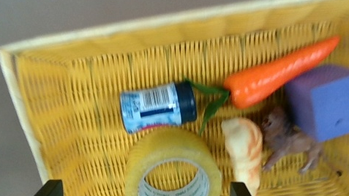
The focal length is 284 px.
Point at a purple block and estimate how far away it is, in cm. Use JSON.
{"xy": [327, 102], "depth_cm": 29.0}
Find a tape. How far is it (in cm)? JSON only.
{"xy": [175, 177], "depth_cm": 37.6}
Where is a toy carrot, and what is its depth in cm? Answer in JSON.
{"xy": [281, 72], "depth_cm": 31.2}
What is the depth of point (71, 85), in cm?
32.7
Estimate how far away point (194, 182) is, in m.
0.37
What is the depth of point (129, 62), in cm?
32.4
